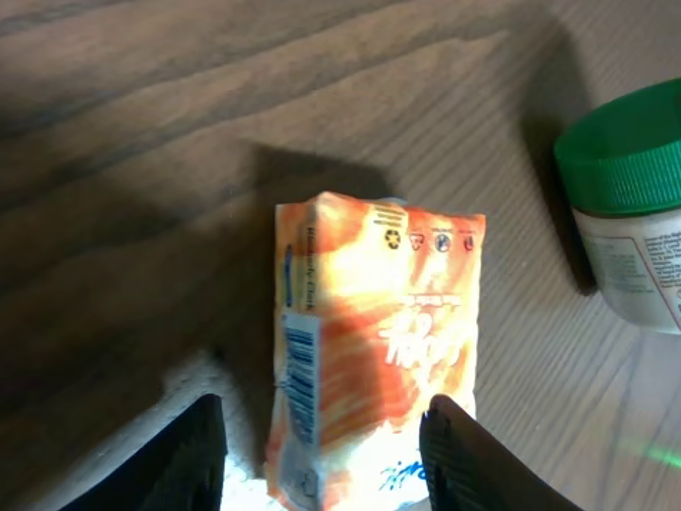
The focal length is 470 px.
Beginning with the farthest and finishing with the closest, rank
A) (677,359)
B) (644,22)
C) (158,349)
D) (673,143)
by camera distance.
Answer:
(677,359) > (644,22) > (673,143) > (158,349)

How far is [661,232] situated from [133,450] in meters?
0.18

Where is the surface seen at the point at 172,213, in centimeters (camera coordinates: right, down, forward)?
(-3.9, -1.0, 10.6)

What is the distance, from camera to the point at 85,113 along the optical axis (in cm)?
9.4

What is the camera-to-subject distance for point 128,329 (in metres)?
0.10

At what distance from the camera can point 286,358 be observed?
0.355 feet

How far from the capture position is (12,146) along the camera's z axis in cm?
8.6

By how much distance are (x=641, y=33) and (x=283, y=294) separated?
10.96 inches

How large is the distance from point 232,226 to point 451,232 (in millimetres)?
55

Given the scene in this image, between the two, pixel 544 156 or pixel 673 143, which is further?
pixel 544 156

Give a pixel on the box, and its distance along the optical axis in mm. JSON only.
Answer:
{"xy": [674, 199], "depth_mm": 163}

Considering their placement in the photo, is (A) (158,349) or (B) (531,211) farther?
(B) (531,211)

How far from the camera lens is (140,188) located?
3.98 inches

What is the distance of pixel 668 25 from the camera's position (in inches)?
11.56

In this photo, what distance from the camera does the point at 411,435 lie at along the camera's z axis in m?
0.11

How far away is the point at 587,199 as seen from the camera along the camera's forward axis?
184 mm

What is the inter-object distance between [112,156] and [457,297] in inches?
3.44

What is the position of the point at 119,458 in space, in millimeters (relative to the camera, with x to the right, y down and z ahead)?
(-48, 44, 98)
